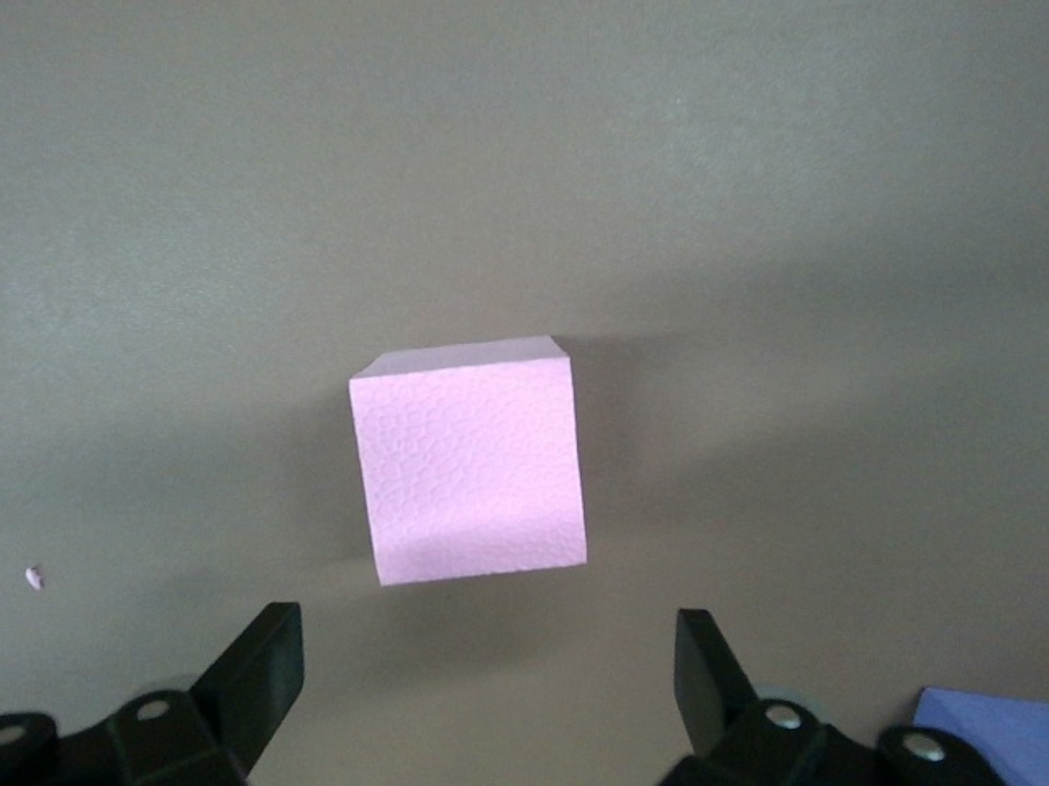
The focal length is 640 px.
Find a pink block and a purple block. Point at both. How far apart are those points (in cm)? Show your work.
Pink block: at (464, 426), depth ≈ 16.9 cm
Purple block: at (1007, 729), depth ≈ 24.4 cm
Offset in the image plane ≈ 23.5 cm
Depth offset = 24.4 - 16.9 = 7.5 cm
Total distance = sqrt(offset in the image plane^2 + depth offset^2) = sqrt(23.5^2 + 7.5^2) = 24.7 cm
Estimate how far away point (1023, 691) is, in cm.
26.3
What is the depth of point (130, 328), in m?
0.222
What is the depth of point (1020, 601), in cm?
25.5
